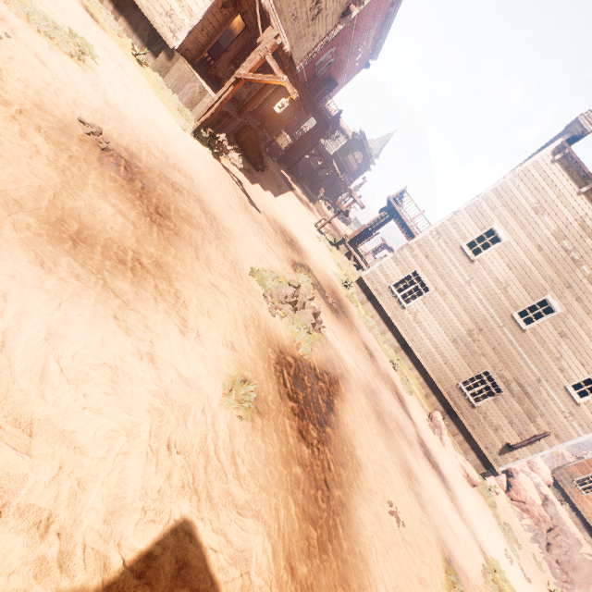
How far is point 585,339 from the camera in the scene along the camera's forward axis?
13.3 meters

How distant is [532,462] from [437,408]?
13.0 m

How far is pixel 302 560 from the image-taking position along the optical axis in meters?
3.12

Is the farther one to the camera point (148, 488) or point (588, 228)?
point (588, 228)

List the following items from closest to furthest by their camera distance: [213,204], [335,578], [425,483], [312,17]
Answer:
1. [335,578]
2. [213,204]
3. [425,483]
4. [312,17]

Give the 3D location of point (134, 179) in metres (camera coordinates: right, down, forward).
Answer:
(-2.66, -1.91, 4.87)

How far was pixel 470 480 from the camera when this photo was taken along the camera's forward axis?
12.1 m

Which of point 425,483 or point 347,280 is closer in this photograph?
point 425,483

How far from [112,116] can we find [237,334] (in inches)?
187

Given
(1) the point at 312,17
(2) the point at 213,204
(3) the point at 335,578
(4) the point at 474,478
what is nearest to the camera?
(3) the point at 335,578

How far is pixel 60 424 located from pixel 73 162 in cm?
345

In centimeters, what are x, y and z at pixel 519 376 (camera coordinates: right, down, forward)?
(1074, 385, 1423)

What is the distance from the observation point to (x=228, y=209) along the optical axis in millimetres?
7688

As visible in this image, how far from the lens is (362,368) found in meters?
9.31

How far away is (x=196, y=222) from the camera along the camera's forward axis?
19.0ft

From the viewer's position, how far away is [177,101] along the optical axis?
9367 millimetres

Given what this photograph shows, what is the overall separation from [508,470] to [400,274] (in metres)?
16.3

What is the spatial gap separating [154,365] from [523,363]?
1676cm

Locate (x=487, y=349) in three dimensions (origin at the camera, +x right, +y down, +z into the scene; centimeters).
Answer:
(938, 261, 1453)

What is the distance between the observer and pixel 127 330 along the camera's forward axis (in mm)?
2984

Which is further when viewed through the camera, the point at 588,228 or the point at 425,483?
the point at 588,228

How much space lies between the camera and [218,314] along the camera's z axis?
4465 millimetres

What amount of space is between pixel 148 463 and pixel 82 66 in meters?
7.30
